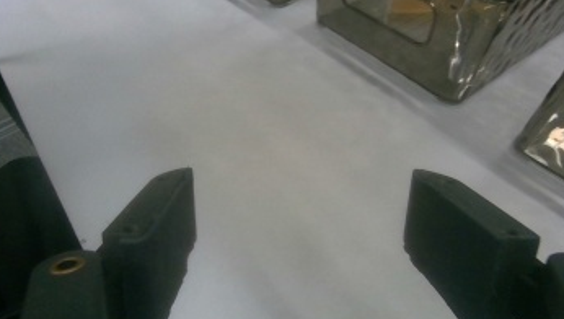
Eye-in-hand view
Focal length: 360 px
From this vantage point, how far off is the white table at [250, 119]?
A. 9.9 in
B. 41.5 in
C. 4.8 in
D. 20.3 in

A. 9.9 in

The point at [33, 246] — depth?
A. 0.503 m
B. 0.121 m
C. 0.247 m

C. 0.247 m

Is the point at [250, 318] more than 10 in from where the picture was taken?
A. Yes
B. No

B. No

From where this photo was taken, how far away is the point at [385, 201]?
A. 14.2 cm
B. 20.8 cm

B. 20.8 cm

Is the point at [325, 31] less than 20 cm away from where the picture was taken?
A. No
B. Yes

A. No

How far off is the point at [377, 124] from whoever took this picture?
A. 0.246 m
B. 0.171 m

A. 0.246 m

